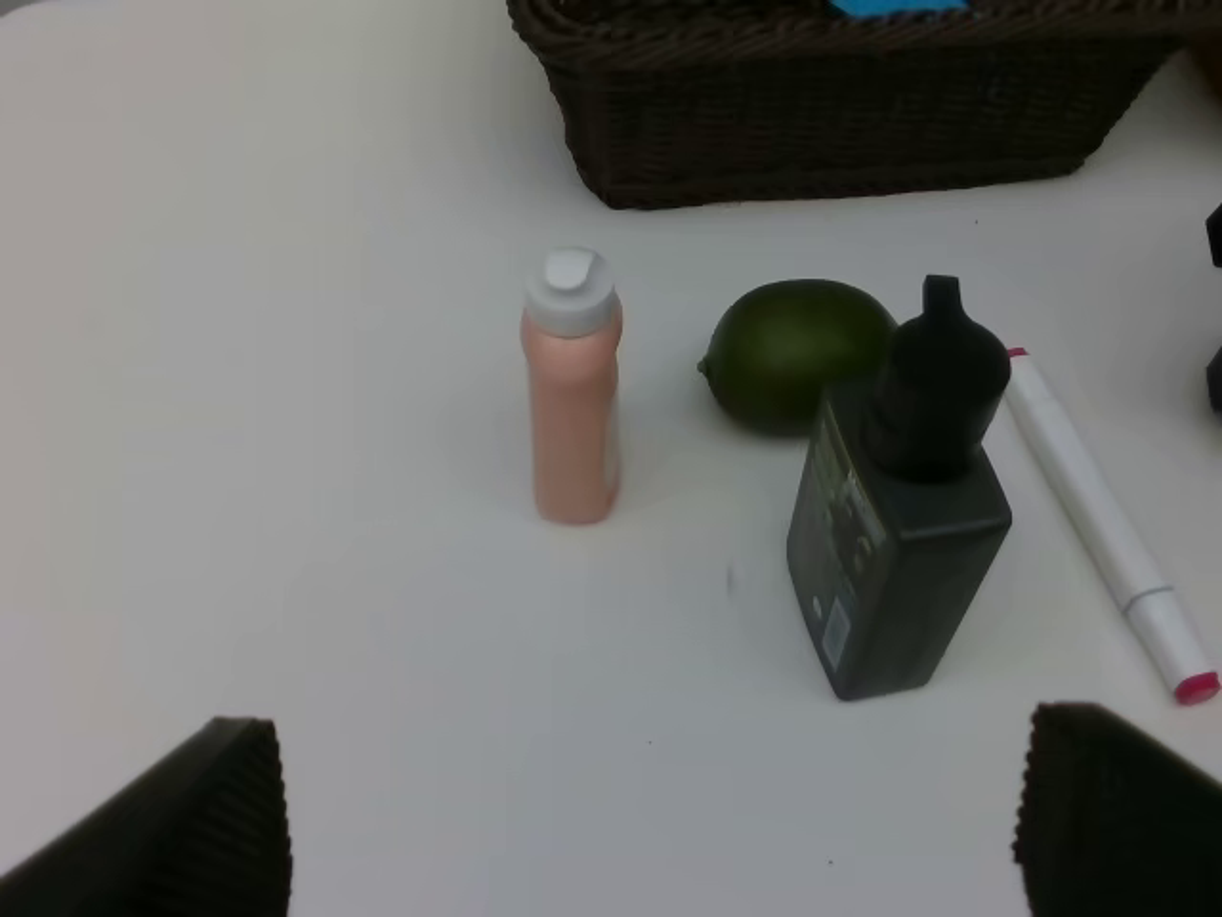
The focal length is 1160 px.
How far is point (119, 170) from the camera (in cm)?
55.5
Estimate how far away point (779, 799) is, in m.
0.37
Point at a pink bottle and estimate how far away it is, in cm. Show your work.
Location: (575, 402)
Edge pixels: (529, 385), (617, 385)
Size in pixels = 617 - 529 = 88 px
Real size ~ 2.9 cm
Depth = focal length * real size / size in pixels = 1160 * 2.9 / 88 = 38.2 cm
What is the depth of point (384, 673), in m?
0.40
